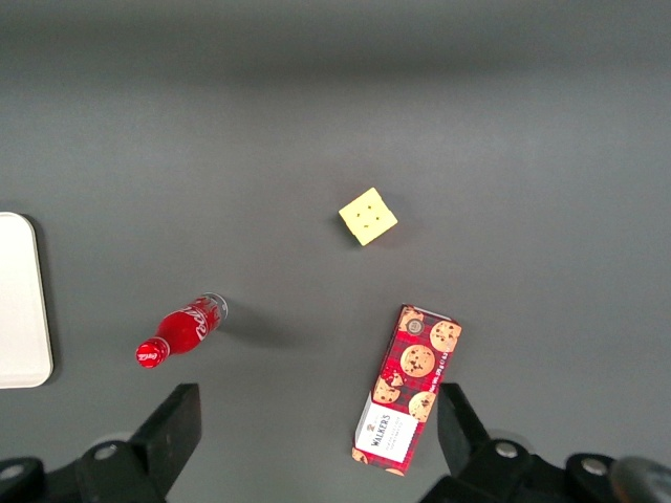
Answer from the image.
1. What is the distance between the camera and the bottle at (180, 330)?
47.2 cm
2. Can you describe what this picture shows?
A gripper is above a grey surface holding a small red cola bottle, a red cookie box, a yellow piece with small holes or dots, and part of a flat white object.
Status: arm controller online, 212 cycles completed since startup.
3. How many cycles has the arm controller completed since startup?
212 cycles
4. For this image, determine the depth of the surface at (328, 61).
56.1 cm
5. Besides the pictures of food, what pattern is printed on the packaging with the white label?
It has a red and dark plaid pattern.
6. Which sits further from the lens, the surface at (191, 420) or the surface at (371, 217)?
The surface at (371, 217)
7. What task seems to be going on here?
Picking up tabletop objects
8. What's the 3D distance the bottle at (180, 330) to the cookie box at (408, 388)?
31.6 cm
